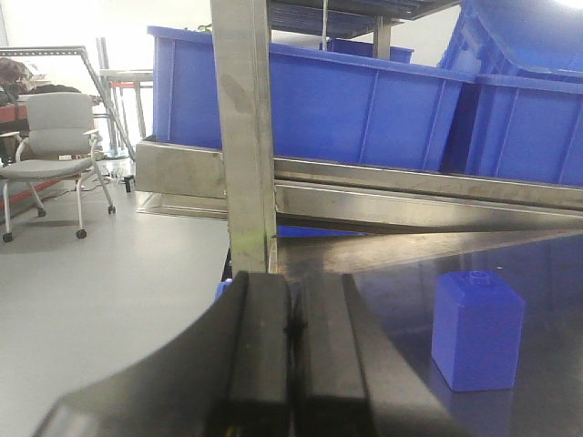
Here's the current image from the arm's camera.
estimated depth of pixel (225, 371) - 7 cm
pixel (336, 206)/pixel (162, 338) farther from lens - pixel (162, 338)
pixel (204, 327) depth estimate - 9 cm
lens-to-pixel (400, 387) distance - 7 cm
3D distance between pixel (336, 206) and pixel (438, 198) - 15 cm
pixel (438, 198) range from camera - 64 cm
